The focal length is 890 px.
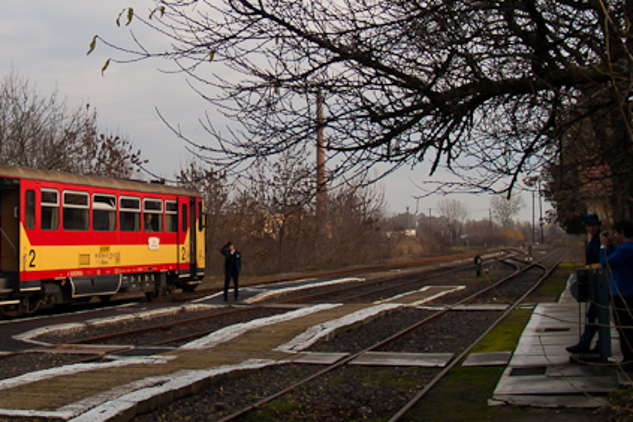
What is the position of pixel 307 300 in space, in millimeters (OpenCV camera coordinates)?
(-254, 2235, 22794)

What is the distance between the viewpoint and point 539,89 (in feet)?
21.6

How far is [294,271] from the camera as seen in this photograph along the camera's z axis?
42309mm

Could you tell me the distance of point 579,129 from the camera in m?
7.79

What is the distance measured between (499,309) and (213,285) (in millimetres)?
12574

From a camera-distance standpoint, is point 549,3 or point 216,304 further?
point 216,304

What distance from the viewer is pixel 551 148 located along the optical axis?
751cm

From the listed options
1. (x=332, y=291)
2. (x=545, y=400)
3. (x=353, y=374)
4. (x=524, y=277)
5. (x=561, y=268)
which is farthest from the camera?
(x=561, y=268)

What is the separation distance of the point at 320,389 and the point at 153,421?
238 cm

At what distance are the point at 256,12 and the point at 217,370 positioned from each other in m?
5.05

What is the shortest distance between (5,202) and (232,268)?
6.95m

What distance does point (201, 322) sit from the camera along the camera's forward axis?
16744 mm

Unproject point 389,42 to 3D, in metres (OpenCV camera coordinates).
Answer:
(0.55, -1.27, 6.73)

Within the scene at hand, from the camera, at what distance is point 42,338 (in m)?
13.7

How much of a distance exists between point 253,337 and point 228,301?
775 cm

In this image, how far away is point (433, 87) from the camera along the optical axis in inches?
267

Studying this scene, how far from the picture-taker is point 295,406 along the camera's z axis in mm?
8782

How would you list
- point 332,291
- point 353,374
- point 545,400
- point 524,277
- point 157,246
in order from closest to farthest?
point 545,400
point 353,374
point 157,246
point 332,291
point 524,277

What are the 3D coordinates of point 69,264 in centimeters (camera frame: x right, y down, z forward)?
(-513, 112, 1819)

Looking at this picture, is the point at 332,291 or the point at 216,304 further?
the point at 332,291

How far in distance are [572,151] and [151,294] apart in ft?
56.9

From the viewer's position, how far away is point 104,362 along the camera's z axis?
35.5ft
